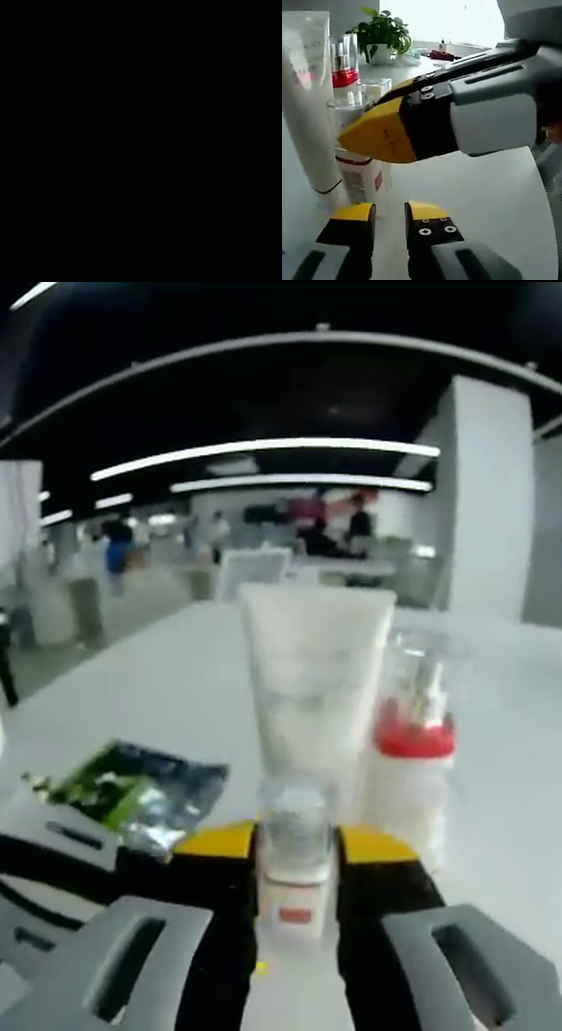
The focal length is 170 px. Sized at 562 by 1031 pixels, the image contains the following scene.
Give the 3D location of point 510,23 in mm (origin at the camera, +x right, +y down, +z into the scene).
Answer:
(65, -75, 84)

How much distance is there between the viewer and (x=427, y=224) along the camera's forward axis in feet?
0.271

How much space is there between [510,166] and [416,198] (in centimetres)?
15.8

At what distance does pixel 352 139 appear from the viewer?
8.4 centimetres

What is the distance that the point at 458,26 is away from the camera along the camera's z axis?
1.922 metres

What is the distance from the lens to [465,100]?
2.26 inches

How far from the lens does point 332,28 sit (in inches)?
81.87

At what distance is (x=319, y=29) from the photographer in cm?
8.7

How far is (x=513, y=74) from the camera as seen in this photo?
55 mm

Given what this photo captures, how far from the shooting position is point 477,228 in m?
0.158

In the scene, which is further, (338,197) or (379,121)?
(338,197)

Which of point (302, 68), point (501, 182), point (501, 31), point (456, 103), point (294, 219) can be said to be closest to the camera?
point (456, 103)

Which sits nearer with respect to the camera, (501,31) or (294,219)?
(294,219)

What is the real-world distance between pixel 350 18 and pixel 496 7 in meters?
2.224

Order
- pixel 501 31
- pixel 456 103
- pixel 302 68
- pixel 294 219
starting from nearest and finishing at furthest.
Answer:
pixel 456 103 < pixel 302 68 < pixel 294 219 < pixel 501 31

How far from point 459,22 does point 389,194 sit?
243.4 centimetres

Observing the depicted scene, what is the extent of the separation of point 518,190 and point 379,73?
2.207 ft

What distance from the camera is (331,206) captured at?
15.1 cm

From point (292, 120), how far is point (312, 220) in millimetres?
112

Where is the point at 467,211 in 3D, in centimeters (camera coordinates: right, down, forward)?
(5.3, 8.0, 17.6)

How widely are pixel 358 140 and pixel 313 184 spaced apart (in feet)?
0.299

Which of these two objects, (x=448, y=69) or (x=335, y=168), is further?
(x=335, y=168)

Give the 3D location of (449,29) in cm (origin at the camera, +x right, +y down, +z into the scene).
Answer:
(44.8, -148.6, 197.2)
